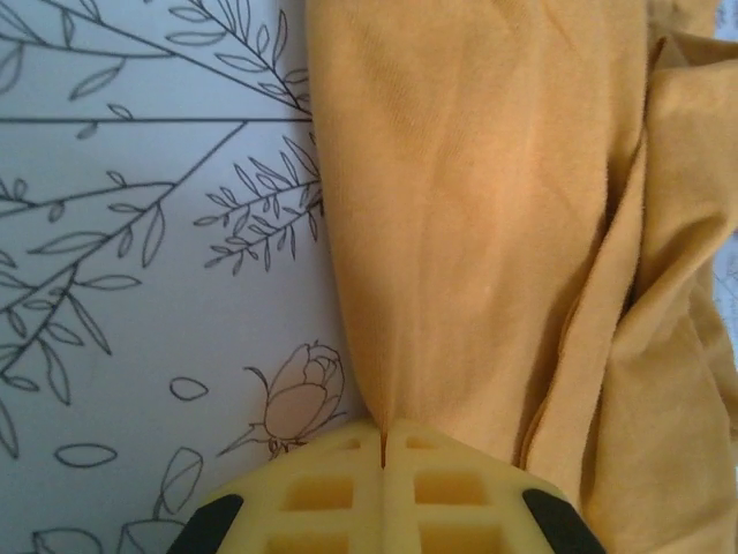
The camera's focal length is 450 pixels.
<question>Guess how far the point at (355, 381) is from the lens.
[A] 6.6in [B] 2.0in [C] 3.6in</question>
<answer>[C]</answer>
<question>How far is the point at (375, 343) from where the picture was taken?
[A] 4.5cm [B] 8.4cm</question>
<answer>[B]</answer>
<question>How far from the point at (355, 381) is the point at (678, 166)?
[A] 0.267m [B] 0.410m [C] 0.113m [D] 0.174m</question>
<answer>[C]</answer>
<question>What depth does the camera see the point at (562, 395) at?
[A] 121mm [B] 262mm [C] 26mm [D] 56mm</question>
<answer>[A]</answer>
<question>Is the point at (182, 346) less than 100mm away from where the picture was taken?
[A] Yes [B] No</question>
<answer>[A]</answer>
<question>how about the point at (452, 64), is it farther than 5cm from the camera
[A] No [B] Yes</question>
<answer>[B]</answer>
